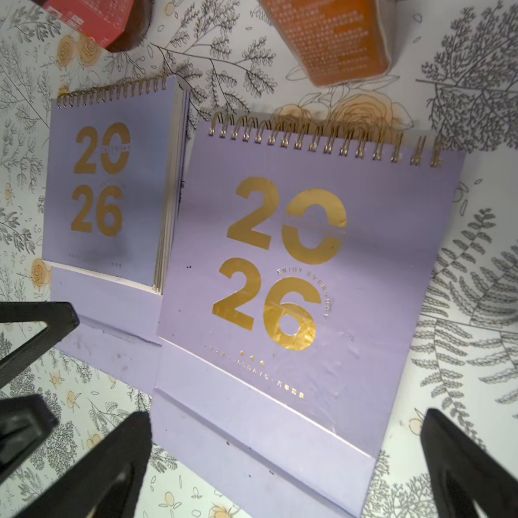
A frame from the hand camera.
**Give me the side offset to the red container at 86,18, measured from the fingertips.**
5.4 inches left.

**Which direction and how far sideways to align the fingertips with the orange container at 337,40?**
0.9 inches right.

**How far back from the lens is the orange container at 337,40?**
5.0 inches.

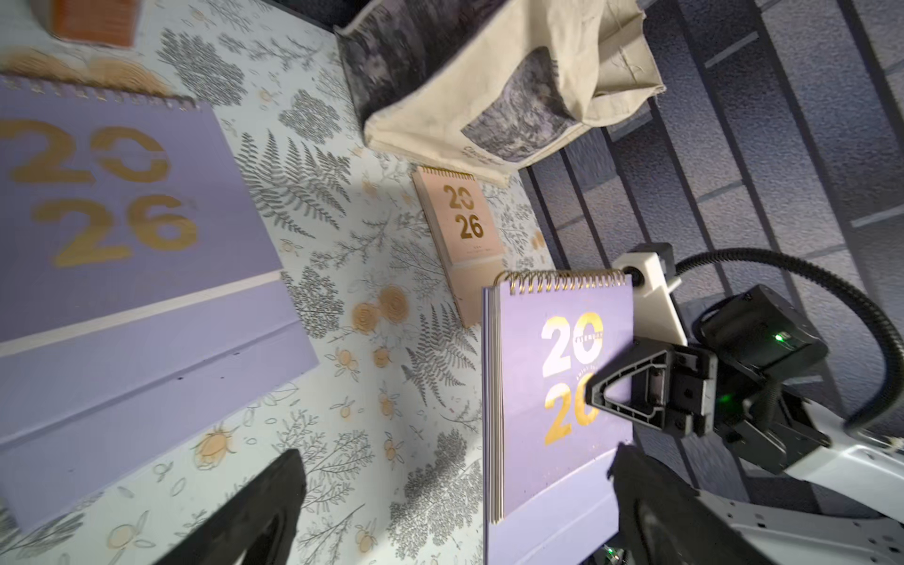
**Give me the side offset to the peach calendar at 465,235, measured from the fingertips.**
0.5 inches right.

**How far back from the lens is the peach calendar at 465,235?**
18.5 inches.

